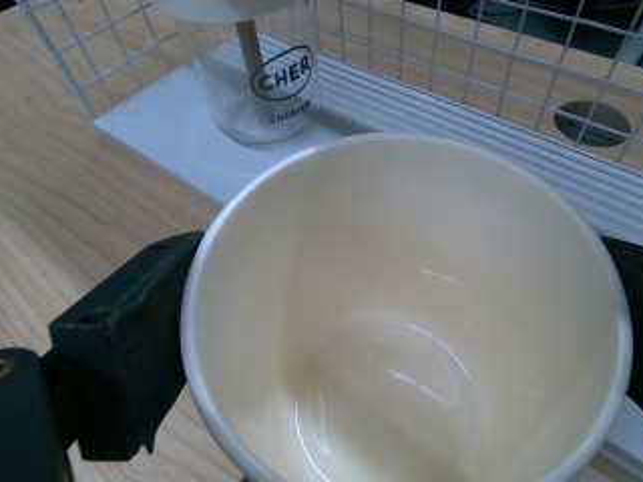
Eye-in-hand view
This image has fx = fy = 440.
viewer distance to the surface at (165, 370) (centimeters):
8
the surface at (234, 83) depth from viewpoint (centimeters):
24
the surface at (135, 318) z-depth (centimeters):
7
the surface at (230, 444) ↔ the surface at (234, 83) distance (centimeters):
21
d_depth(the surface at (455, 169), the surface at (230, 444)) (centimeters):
3
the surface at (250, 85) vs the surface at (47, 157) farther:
surface at (47, 157)
